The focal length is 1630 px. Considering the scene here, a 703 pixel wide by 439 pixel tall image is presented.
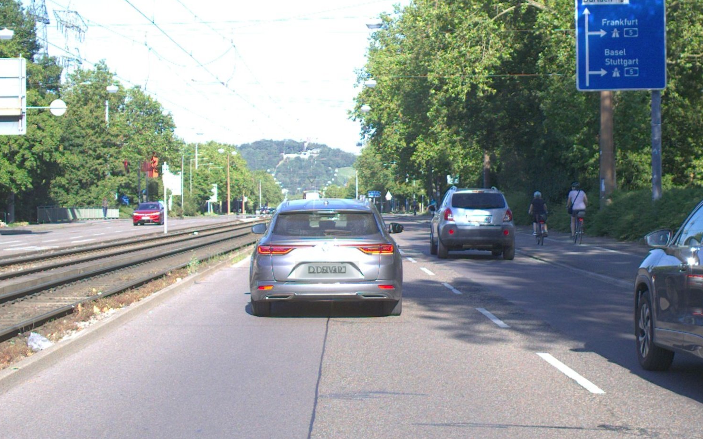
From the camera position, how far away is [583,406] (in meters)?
11.8

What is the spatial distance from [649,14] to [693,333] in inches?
1418

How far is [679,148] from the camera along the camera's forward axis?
66407 millimetres

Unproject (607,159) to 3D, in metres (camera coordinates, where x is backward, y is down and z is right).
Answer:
(-66.31, -2.45, 10.45)

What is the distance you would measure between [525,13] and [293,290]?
156ft

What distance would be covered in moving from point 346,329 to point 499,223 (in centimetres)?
1997

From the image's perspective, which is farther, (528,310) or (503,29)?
(503,29)

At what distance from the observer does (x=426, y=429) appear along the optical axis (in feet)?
34.3

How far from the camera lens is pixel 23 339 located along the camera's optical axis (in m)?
17.9

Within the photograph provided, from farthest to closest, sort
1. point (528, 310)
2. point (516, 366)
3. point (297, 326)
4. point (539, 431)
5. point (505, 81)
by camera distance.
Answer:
point (505, 81) > point (528, 310) > point (297, 326) > point (516, 366) > point (539, 431)

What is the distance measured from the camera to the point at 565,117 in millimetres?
60503

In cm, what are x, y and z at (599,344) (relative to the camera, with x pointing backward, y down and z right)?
(-1680, 128, 256)

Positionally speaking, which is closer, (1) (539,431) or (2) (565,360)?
(1) (539,431)

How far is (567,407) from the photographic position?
38.4ft

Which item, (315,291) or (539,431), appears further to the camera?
(315,291)

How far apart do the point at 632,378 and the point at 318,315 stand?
21.9 ft

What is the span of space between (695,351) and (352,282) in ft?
20.0

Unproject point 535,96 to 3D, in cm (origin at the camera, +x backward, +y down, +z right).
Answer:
(-6940, -521, 784)

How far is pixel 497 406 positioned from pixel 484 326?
6800 mm

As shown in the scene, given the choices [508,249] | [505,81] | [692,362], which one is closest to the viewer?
[692,362]

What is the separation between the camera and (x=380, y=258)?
18.3 meters

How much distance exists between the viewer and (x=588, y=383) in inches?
521

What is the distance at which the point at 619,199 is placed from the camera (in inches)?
2172
